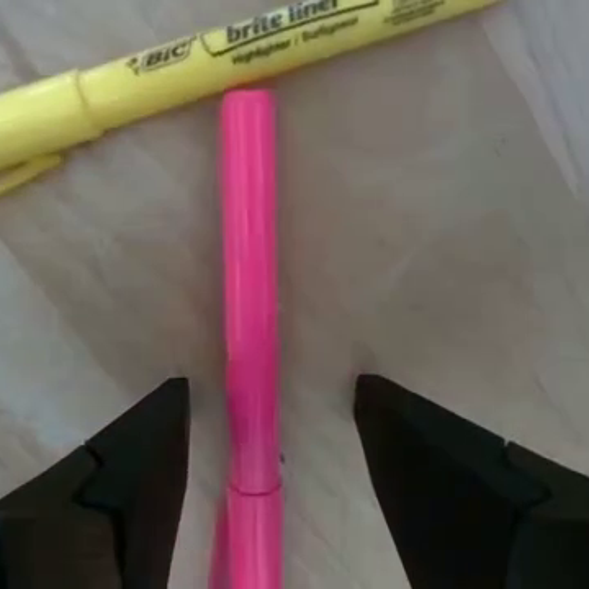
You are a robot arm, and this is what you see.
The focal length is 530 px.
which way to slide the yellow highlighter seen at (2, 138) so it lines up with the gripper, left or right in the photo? right
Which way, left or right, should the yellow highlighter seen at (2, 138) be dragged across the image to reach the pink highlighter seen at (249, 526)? right
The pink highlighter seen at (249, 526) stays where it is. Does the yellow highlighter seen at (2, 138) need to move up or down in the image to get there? down
